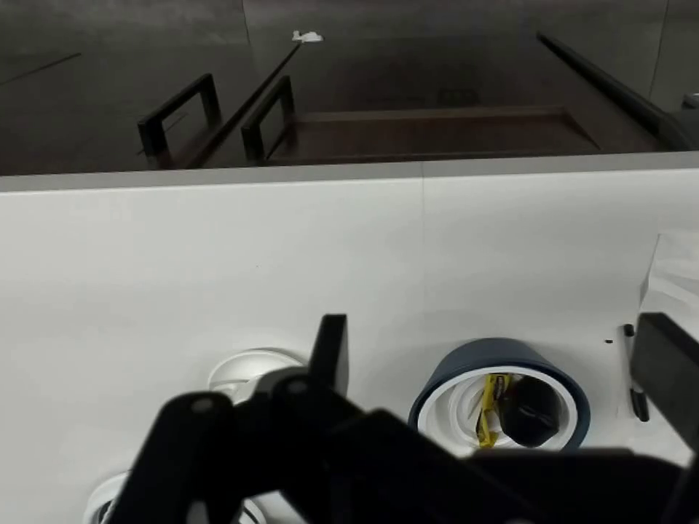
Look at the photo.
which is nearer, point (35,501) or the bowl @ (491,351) the bowl @ (491,351)
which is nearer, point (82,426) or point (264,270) point (264,270)
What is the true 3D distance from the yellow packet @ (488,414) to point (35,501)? 0.603 metres
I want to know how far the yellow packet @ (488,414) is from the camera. 0.537 metres
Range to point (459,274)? 0.492 metres
